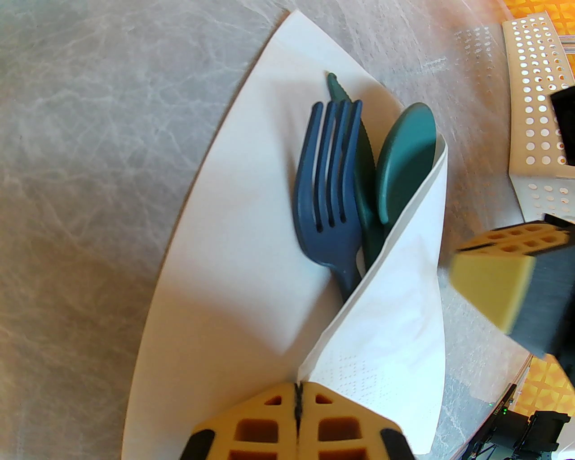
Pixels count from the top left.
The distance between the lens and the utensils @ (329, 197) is 85 millimeters.
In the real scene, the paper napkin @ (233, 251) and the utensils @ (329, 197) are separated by 31 millimeters, point to point.
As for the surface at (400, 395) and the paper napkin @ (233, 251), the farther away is the surface at (400, 395).
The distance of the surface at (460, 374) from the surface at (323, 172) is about 195 millimeters.
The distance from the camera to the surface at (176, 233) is 69 millimeters.
